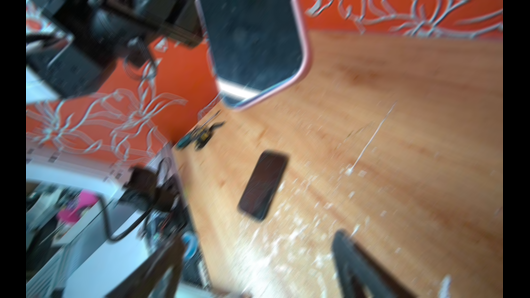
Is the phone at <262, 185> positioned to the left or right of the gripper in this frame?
Right.

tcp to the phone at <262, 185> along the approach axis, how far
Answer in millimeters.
242 mm.

